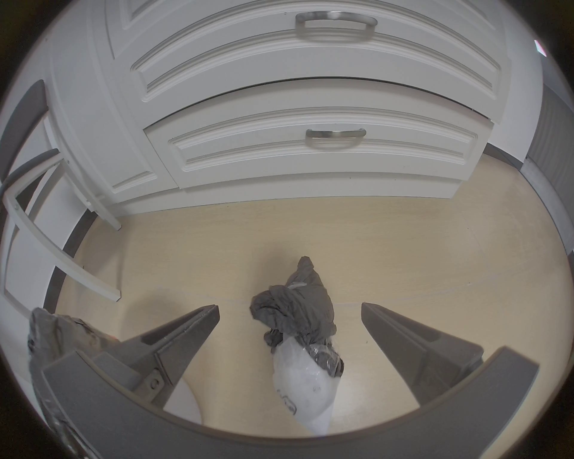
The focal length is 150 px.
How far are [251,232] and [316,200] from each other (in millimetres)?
177

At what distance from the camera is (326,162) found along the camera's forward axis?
0.299 metres

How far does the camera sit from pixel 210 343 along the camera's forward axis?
0.215 m

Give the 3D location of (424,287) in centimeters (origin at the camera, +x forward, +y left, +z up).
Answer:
(21.8, -25.5, -10.7)

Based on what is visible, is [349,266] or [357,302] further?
[349,266]

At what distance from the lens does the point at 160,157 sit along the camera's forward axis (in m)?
0.290

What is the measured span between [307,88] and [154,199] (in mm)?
550

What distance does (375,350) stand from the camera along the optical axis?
0.179 meters

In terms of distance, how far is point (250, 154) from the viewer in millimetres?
295

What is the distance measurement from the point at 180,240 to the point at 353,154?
46.7 centimetres

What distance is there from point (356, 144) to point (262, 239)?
27.4 centimetres

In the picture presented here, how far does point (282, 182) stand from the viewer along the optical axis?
361 mm

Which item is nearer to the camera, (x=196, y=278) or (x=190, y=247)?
(x=196, y=278)

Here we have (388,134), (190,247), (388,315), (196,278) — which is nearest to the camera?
(388,315)

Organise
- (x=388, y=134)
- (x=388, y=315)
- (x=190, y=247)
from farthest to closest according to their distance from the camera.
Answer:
(x=190, y=247) > (x=388, y=134) > (x=388, y=315)

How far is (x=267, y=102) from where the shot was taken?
211mm

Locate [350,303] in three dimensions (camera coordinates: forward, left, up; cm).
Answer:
(23.2, -10.6, -12.0)

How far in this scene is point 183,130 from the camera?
0.245m

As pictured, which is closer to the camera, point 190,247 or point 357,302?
point 357,302

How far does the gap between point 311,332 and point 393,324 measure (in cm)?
9.9

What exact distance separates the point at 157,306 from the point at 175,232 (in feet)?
0.687

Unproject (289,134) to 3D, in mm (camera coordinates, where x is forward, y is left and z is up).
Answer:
(258, -5, 175)

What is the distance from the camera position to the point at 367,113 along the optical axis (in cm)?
20.8
